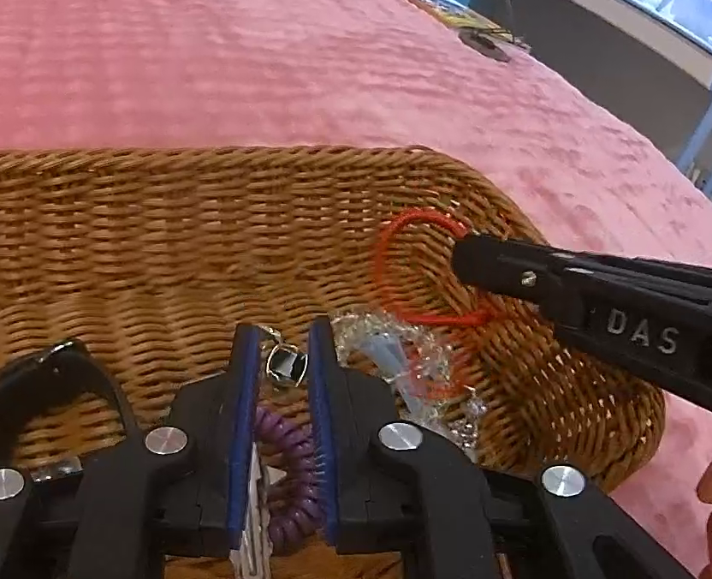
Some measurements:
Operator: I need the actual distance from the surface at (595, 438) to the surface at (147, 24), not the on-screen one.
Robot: Roughly 514 mm.
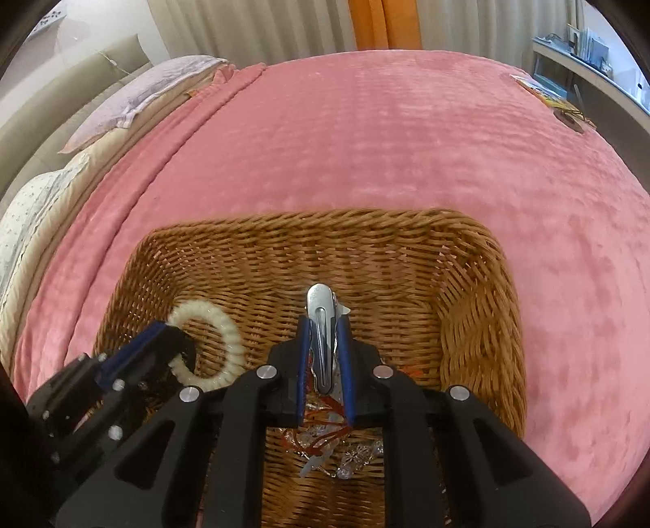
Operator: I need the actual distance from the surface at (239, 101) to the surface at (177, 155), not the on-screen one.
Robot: Roughly 270 mm.
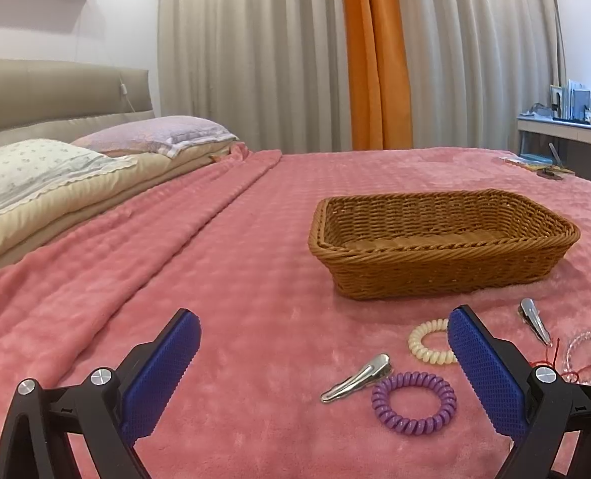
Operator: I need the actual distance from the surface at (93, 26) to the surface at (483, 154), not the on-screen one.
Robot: Roughly 2162 mm.
